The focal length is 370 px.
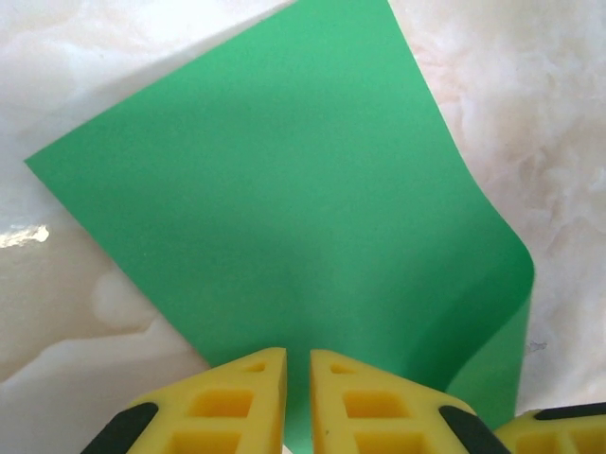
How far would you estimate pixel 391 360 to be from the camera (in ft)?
0.366

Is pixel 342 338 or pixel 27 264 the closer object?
pixel 27 264

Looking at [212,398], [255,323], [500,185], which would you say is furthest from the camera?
[500,185]

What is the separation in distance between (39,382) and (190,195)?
0.048 m

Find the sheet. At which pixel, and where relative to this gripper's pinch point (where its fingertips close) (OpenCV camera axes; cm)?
[284,208], offset (-0.4, -4.0, -0.2)

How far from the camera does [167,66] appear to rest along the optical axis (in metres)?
0.079

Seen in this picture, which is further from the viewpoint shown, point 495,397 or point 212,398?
point 495,397

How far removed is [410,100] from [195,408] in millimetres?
94

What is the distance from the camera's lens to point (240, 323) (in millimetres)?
89

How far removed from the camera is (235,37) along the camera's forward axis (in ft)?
0.275

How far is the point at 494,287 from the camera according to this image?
0.420ft

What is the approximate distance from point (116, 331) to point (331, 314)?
52 mm

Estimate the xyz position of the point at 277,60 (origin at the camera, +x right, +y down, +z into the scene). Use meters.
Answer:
(-0.005, -0.040, 0.088)

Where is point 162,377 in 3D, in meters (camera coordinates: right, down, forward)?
(-0.031, 0.034, 0.084)

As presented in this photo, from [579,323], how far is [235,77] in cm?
16.5

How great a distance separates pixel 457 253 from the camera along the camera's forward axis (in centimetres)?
11.9

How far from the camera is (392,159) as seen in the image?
10.4 cm

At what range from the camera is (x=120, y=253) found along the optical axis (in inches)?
3.05
